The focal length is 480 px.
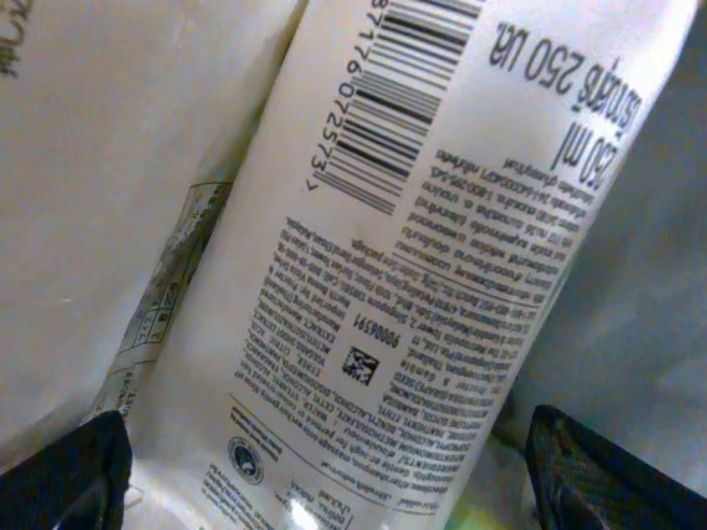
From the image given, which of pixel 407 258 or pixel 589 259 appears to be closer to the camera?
pixel 407 258

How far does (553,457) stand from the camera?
87mm

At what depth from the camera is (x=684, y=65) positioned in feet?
0.269

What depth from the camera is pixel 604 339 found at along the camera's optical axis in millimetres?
94

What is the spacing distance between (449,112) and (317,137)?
0.019m

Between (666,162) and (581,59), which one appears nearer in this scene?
(581,59)

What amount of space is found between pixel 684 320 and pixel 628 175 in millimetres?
28

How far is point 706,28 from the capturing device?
0.263 feet

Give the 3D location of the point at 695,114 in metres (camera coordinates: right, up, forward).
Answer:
(0.058, 0.026, 0.083)

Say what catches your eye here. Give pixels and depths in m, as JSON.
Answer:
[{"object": "white bottle", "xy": [419, 295], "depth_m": 0.069}]

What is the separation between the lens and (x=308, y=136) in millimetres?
72

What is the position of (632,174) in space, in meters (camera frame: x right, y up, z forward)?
(0.050, 0.016, 0.088)

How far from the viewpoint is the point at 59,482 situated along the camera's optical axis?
0.071 m

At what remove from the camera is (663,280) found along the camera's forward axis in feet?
0.293

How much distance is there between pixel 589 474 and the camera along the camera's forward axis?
3.19 inches

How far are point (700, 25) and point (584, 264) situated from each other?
0.043 m

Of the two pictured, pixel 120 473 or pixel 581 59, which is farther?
pixel 120 473
